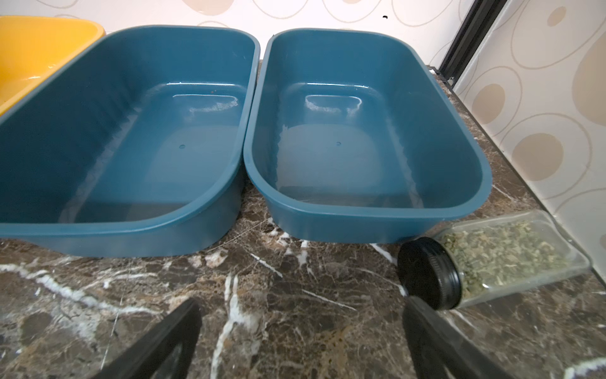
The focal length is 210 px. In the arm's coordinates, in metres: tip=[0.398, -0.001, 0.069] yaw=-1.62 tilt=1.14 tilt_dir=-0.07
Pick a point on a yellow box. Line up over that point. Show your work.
Yellow box: pixel (55, 44)
Where the gripper would land: (299, 330)
Offset right in the picture ≈ -0.290 m
Offset up in the picture ≈ 0.257 m
Picture right, in the arm's axes = (cos(yaw), sin(yaw)) = (cos(-1.62), sin(-1.62)) = (-0.049, -0.999)
Picture up, in the arm's axes = (-sin(yaw), cos(yaw)) = (0.999, -0.049)
Move = offset right * picture right + offset up * picture up = -0.290 * (-0.049, -0.999) + 0.257 * (0.999, -0.049) = (0.271, 0.277) m
New position = tip + move = (0.398, -0.001) + (0.271, 0.277) = (0.669, 0.276) m
Distance to move = sqrt(0.271^2 + 0.277^2) = 0.388 m
Lined up to begin with (within 0.02 m)? 0.388 >= 0.02, so no
